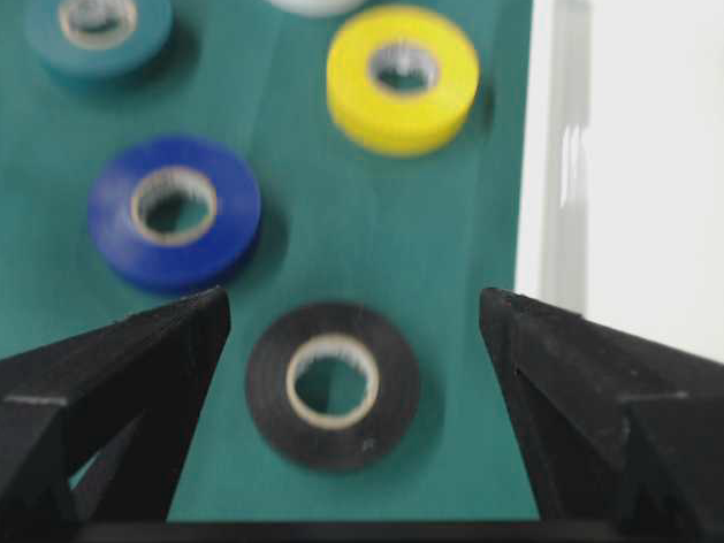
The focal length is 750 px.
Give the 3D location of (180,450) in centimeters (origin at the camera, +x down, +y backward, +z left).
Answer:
(3.1, -12.9, 3.1)

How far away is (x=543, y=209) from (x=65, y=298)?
8.19 inches

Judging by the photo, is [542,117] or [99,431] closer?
[99,431]

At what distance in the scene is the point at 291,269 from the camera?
336 mm

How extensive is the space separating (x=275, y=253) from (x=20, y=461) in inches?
10.31

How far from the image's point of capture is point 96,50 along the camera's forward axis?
361mm

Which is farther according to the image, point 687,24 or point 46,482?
point 687,24

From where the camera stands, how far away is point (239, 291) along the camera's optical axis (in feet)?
1.08

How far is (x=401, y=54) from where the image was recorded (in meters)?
0.38

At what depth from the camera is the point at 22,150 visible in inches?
13.92

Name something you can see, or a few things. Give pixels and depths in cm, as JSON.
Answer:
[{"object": "black roll", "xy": [273, 387], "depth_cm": 29.4}]

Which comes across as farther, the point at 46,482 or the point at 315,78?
the point at 315,78

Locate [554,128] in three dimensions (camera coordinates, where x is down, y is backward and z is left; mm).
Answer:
(-65, -338, -87)

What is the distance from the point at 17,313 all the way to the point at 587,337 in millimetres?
275

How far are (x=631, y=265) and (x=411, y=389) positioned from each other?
0.415 feet

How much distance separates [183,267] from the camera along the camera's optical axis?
313 millimetres

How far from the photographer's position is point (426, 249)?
0.34 metres

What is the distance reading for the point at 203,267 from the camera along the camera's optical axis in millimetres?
314
